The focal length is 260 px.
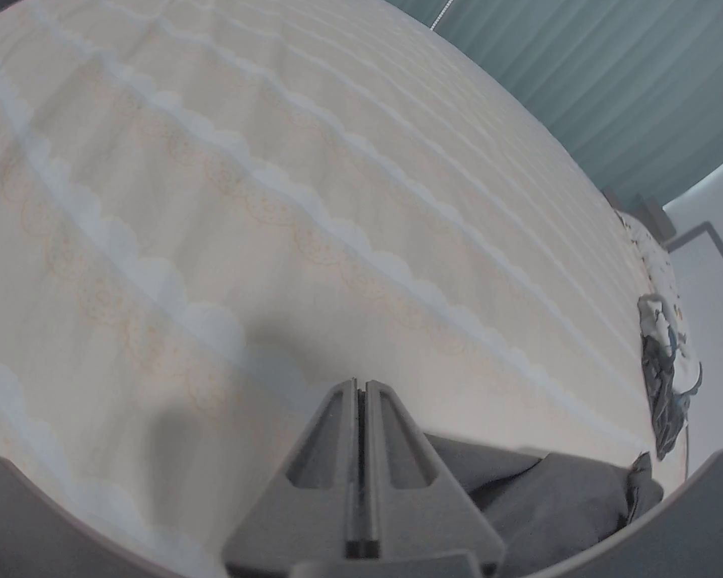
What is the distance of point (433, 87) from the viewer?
0.995 feet

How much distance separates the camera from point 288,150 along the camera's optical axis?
0.452 ft

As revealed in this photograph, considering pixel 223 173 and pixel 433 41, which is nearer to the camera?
pixel 223 173

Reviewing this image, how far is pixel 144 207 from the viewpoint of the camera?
0.296 ft

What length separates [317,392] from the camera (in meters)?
0.10

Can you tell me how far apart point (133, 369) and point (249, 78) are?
19.6 cm

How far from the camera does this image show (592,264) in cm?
34.5

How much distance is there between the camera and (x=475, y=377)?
14.3 centimetres

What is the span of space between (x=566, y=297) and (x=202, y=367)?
32.5cm

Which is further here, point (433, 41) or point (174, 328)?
point (433, 41)

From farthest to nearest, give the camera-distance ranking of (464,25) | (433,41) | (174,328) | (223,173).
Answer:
(464,25) > (433,41) > (223,173) > (174,328)

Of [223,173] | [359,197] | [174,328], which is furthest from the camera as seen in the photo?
[359,197]

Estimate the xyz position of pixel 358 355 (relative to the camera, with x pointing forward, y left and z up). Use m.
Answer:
(0.116, 0.001, -0.030)

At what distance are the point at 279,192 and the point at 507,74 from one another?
146.0 centimetres

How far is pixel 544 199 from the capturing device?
1.079 ft

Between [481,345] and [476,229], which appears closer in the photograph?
[481,345]

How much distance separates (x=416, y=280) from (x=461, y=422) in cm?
8.2

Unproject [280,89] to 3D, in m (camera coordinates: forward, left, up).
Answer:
(0.154, 0.061, 0.146)

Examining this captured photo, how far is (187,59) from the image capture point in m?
0.12

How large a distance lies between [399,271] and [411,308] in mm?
21

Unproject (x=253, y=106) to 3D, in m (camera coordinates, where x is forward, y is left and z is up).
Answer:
(0.136, 0.071, 0.117)

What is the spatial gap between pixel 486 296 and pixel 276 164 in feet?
0.53

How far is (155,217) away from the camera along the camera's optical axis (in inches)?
3.60
